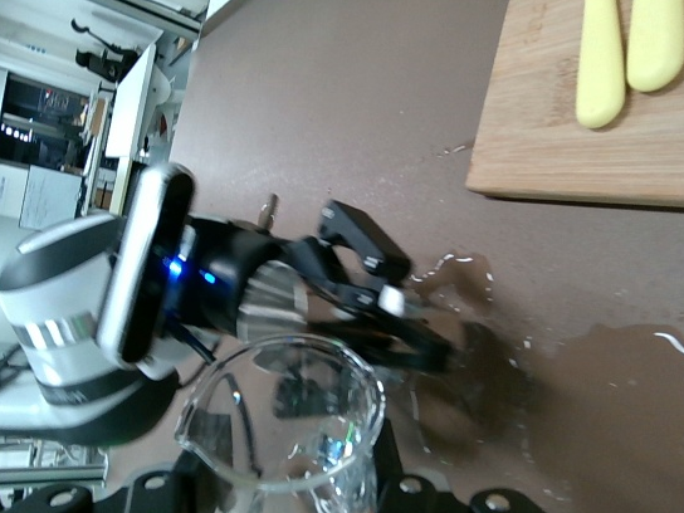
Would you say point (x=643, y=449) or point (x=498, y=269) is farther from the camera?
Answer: Point (x=498, y=269).
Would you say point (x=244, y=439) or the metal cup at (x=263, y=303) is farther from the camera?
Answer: The metal cup at (x=263, y=303).
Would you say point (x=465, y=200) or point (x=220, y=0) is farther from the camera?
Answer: Point (x=220, y=0).
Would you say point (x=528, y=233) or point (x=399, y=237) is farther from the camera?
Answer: Point (x=399, y=237).
